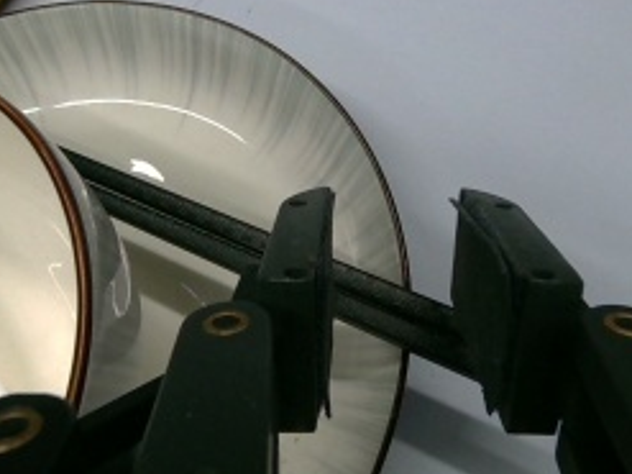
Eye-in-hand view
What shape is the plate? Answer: Round
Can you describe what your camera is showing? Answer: Your dark gripper jaws are open over a streaked plate, with a brown-rimmed cup or bowl at the left and a pale surface underneath.
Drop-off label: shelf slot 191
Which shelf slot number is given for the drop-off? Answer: Slot 191
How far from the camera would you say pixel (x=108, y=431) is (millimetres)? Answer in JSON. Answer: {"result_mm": 67}
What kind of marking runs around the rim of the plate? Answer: The plate's rim has soft grey streaks radiating outward, with a thin dark brown line at the edge.
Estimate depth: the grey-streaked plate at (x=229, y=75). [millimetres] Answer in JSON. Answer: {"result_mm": 160}
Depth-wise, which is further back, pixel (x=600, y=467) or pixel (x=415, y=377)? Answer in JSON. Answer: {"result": "pixel (x=415, y=377)"}
